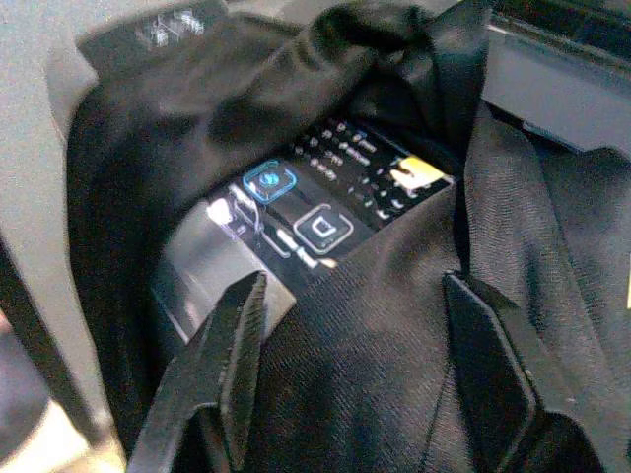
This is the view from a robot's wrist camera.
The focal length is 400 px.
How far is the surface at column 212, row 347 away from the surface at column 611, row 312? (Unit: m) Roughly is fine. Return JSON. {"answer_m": 0.11}
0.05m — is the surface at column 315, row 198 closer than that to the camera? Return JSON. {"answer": false}
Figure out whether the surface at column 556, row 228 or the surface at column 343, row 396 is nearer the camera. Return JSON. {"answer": "surface at column 343, row 396"}
